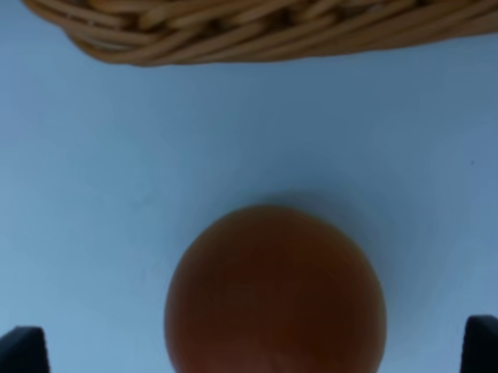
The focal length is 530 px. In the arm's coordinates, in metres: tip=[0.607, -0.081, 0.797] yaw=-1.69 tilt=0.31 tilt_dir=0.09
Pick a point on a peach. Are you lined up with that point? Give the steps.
Peach: pixel (277, 311)
Spot straight below the gripper: (258, 328)
Error right in the image: about 0.005 m
Error up in the image: about 0.004 m
Image right, in the arm's axes = (cos(yaw), sin(yaw)) = (cos(-1.69), sin(-1.69)) = (-0.119, -0.993)
Image up, in the arm's axes = (-sin(yaw), cos(yaw)) = (0.993, -0.119)
Move = error right * image right + error up * image up = 0.005 * (-0.119, -0.993) + 0.004 * (0.993, -0.119) = (0.003, -0.005) m
Target = tip + move = (0.607, -0.081) + (0.003, -0.005) = (0.610, -0.086) m
Distance to move = sqrt(0.003^2 + (-0.005)^2) = 0.006 m
Lined up (within 0.02 m)? 0.006 < 0.02, so yes
